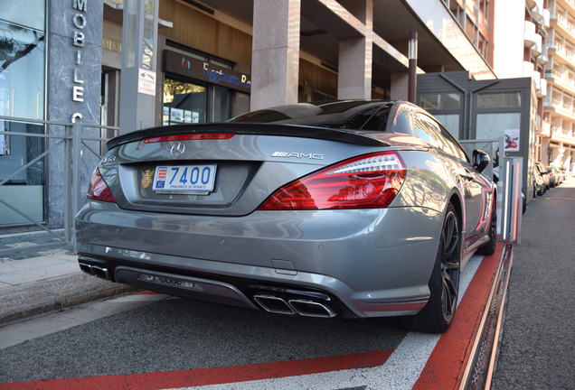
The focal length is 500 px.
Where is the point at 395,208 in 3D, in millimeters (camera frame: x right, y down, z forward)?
(505, 61, 2357)

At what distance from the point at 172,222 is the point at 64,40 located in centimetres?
645

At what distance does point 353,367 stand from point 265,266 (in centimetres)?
77

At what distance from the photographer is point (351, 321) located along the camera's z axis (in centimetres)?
331

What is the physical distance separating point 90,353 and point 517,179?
591 centimetres

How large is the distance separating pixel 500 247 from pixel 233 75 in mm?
9613

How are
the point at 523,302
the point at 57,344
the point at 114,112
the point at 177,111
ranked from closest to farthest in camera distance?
the point at 57,344
the point at 523,302
the point at 114,112
the point at 177,111

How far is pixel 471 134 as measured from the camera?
54.7 ft

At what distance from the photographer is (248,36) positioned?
14914 millimetres

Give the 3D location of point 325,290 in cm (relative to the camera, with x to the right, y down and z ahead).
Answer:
(16, 42, 220)

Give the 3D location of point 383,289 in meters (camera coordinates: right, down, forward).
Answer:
(0.45, 0.44, 2.35)

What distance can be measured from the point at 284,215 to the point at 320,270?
0.97 ft

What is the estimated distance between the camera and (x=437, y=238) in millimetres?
2711

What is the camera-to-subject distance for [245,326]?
3.17 m

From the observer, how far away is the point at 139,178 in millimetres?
2770

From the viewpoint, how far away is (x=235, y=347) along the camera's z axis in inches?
111

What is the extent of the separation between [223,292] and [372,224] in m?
0.77

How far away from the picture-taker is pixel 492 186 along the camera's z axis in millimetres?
5594

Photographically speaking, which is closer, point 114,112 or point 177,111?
point 114,112

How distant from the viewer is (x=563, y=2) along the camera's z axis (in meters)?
59.8

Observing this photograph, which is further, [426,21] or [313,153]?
[426,21]

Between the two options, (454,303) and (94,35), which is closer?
(454,303)

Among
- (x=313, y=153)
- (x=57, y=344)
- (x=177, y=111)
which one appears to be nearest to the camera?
(x=313, y=153)
